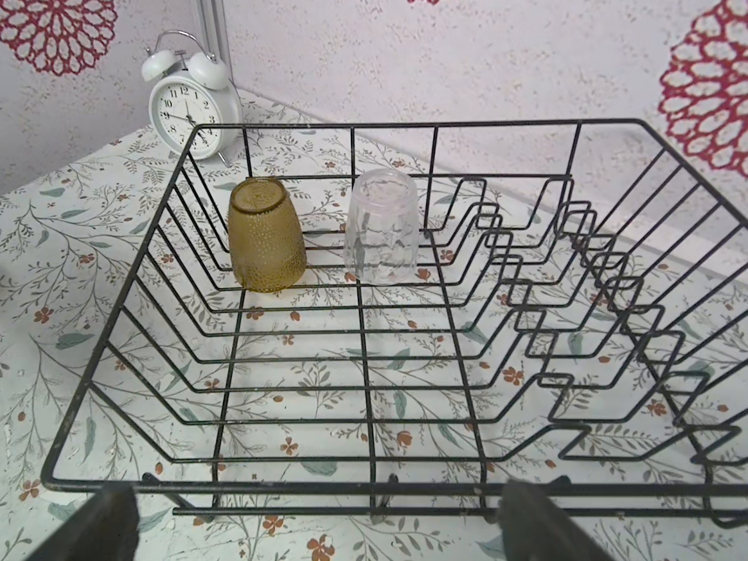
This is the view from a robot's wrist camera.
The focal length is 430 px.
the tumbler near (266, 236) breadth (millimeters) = 65
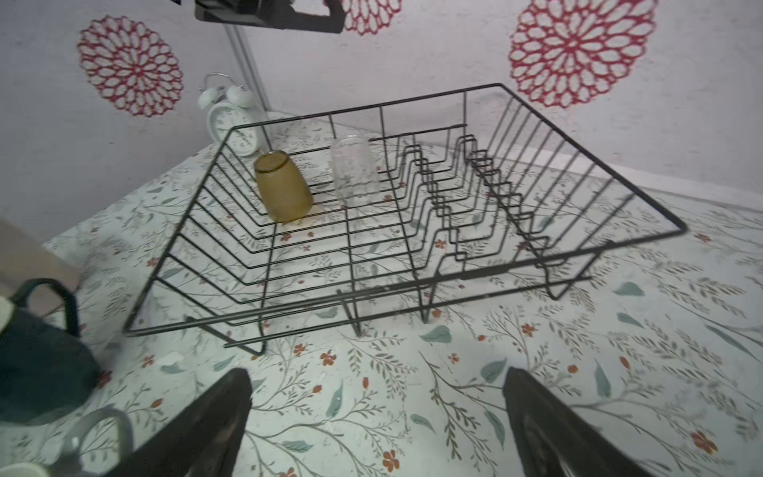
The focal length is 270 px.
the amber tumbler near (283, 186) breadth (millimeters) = 66
